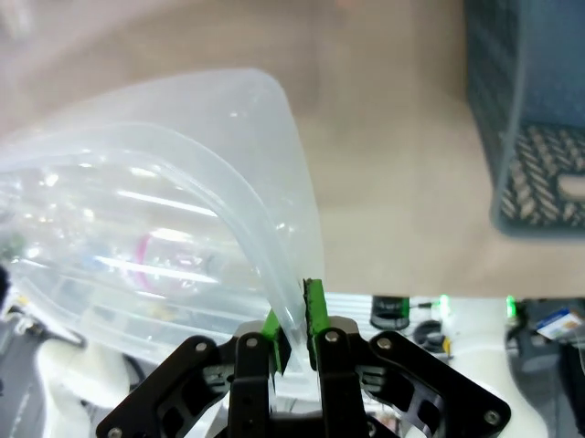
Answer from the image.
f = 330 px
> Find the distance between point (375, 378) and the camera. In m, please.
About 0.104 m.
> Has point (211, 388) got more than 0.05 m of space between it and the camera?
Yes.
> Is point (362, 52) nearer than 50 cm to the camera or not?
Yes.
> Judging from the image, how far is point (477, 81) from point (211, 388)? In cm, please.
About 23.9 cm.
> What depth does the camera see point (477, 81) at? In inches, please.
About 7.5 in.
